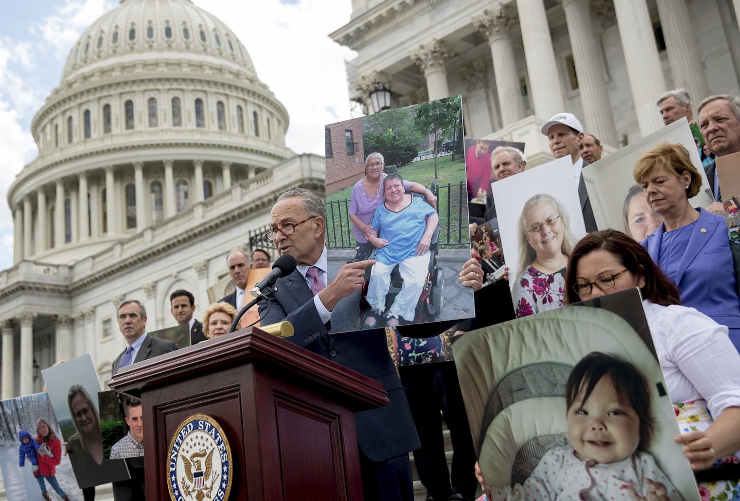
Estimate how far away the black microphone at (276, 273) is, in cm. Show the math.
Edge pixels: (293, 256), (255, 297)
Real span parallel to the image plane ≈ 24.1 cm
Apparent span = √((293 − 255)² + (297 − 256)²) = 56 px
Focal length ≈ 810 px
Depth = focal length × real span / apparent span = 810 × 24.1 / 56 = 348.6 cm
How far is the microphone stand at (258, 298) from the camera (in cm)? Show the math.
Edge pixels: (228, 331), (275, 286)
Real span parallel to the image plane ≈ 27.1 cm
Apparent span = √((275 − 228)² + (331 − 286)²) = 65 px
Depth = focal length × real span / apparent span = 810 × 27.1 / 65 = 337.7 cm
